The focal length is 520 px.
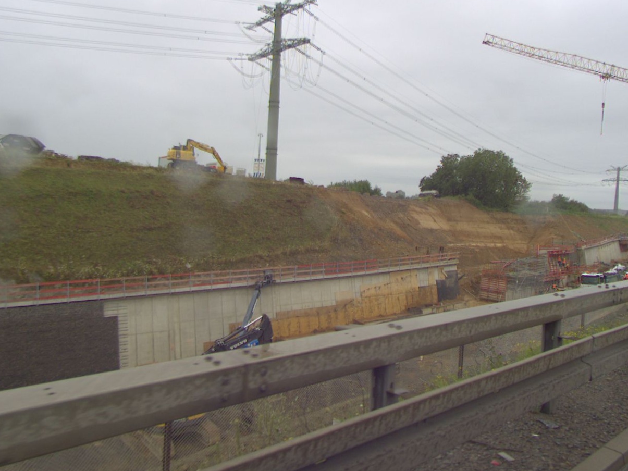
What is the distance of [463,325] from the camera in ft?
171

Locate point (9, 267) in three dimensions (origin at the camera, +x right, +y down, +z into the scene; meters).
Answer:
(-21.88, 2.18, 36.92)

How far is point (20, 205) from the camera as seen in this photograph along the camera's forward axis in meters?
42.7

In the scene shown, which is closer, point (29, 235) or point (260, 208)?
point (29, 235)

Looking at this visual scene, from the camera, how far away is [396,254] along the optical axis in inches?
2496

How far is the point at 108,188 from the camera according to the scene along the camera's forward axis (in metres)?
49.6

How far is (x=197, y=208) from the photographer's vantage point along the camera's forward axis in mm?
53627

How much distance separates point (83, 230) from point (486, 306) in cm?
4396

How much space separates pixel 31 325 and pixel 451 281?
48011 millimetres

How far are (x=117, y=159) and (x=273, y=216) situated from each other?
1882cm

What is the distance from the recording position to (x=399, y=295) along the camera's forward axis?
58.4 metres

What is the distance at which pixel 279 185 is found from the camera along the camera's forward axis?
66025 mm

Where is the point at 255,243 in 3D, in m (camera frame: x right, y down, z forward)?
(-5.98, 0.77, 52.63)

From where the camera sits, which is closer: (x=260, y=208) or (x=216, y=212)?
(x=216, y=212)

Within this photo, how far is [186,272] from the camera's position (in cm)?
4093

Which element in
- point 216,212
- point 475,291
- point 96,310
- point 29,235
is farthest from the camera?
point 475,291

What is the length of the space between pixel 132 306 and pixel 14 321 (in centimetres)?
777

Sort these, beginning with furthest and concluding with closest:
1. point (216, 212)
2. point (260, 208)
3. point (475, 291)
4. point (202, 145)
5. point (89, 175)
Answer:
point (475, 291), point (202, 145), point (260, 208), point (216, 212), point (89, 175)

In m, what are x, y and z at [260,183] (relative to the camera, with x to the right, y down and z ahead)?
(-6.60, -6.22, 64.22)

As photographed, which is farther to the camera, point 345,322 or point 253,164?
point 253,164

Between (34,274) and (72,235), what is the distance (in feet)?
19.1

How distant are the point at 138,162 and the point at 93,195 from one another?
1289 cm

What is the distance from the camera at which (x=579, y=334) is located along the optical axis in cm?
2268
